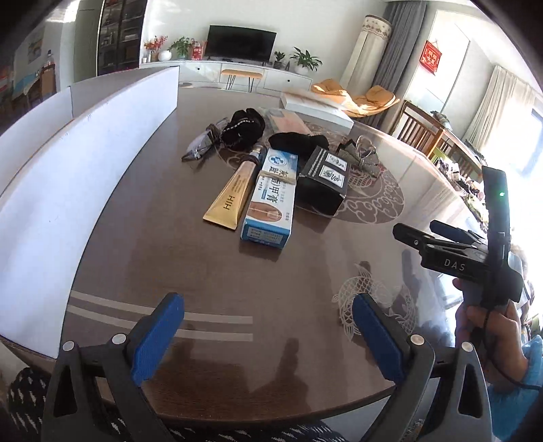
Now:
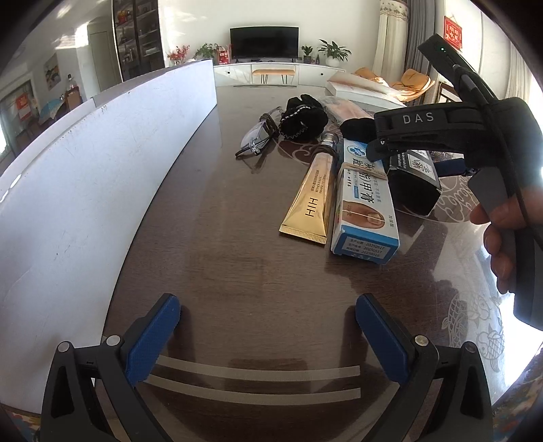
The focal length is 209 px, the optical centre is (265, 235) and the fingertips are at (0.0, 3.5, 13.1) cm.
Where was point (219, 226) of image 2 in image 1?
[162, 213]
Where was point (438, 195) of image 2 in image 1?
[341, 200]
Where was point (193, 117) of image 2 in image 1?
[154, 121]
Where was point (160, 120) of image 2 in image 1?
[127, 124]
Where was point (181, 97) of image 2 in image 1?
[146, 104]
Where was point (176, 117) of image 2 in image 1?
[139, 122]
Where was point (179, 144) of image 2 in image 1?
[140, 142]
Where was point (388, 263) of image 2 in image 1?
[285, 247]
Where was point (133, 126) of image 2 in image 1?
[106, 130]
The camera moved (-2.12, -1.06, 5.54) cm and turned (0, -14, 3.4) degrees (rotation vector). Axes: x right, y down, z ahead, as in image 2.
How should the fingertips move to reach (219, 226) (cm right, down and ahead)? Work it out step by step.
Match in image 1: (162, 213)
Lens distortion: small
Without the rotation = (162, 213) rotated by (0, 14, -3.4) degrees = (219, 219)
Shift in y = 219 − 226 = -7 px, too small to triangulate
Depth by eye ≈ 15.2 cm
Right of the camera = (x − centre x) × depth / focal length = (219 − 265) × 15.2 / 209 = -3.3 cm
Down from the camera = (y − centre y) × depth / focal length = (226 − 235) × 15.2 / 209 = -0.7 cm
Offset = (right, down, depth) − fingertips = (-3.3, -0.7, 15.2) − (0.0, 3.5, 13.1) = (-3.3, -4.2, 2.1) cm
Is that point where the fingertips would close? no
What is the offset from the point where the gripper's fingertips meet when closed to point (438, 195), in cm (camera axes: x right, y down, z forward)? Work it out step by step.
Match in image 1: (341, 200)
Lens distortion: too large to triangulate
Depth by eye ≈ 13.7 cm
Right of the camera ≈ 15.5 cm
Down from the camera ≈ -3.6 cm
Offset = (right, down, depth) − fingertips = (15.5, -3.6, 13.7) − (0.0, 3.5, 13.1) = (15.5, -7.1, 0.6) cm
Is that point where the fingertips would close? no
